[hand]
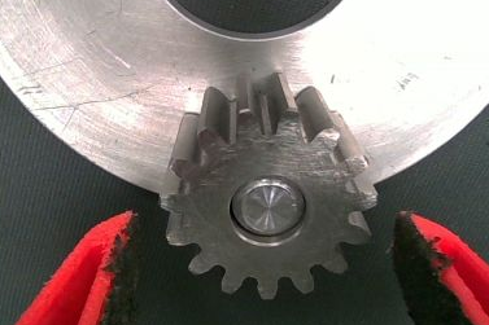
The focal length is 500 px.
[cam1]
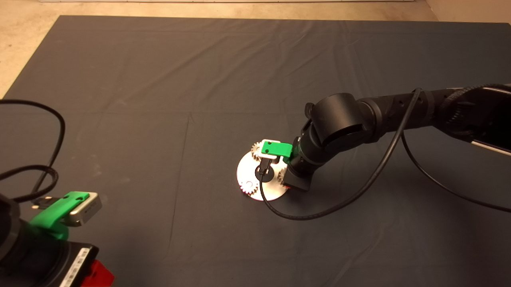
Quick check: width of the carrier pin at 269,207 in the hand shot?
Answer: 1.4 centimeters
